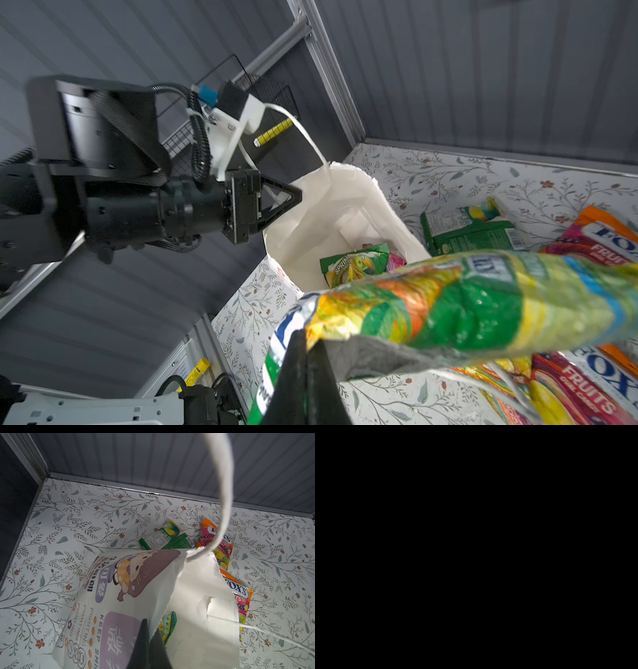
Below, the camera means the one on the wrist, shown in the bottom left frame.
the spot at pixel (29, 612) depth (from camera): 11.9 in
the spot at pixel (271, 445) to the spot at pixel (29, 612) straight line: 30.7 in
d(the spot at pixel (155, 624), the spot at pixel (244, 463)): 22.2 in
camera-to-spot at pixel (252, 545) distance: 20.6 in
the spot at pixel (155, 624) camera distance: 3.2 in
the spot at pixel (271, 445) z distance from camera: 16.2 in
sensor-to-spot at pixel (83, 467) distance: 17.9 in
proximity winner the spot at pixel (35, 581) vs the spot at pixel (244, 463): the spot at pixel (35, 581)
